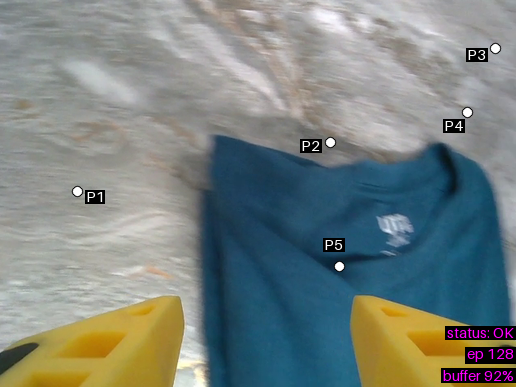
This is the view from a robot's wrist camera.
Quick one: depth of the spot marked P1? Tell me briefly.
Looks like 5.6 in.

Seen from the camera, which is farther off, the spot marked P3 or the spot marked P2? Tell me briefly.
The spot marked P3.

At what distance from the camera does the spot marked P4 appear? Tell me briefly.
Estimated at 11.5 in.

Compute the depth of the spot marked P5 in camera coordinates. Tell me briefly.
Estimated at 7.4 in.

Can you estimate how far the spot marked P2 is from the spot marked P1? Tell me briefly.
Roughly 5.9 in.

